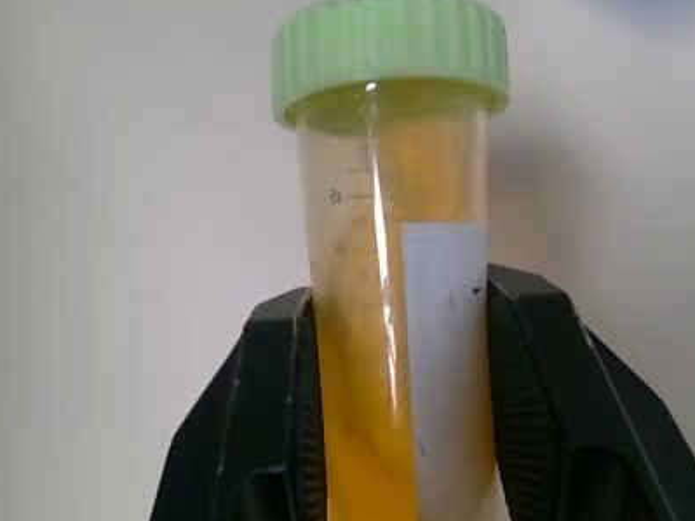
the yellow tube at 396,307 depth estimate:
0.084 meters
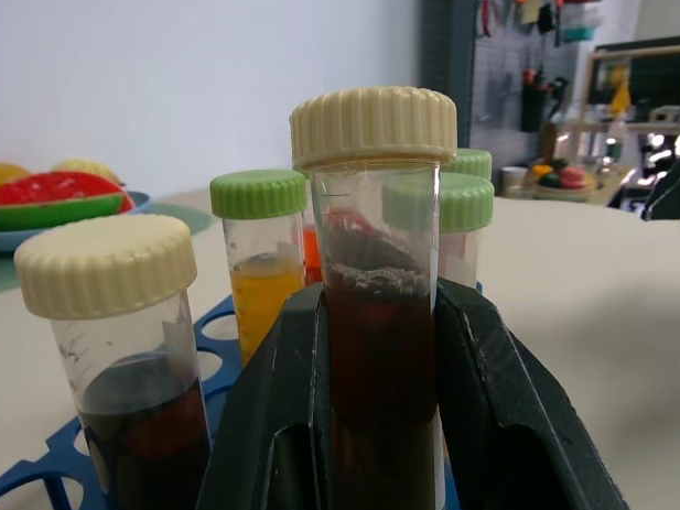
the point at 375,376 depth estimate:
0.082 meters
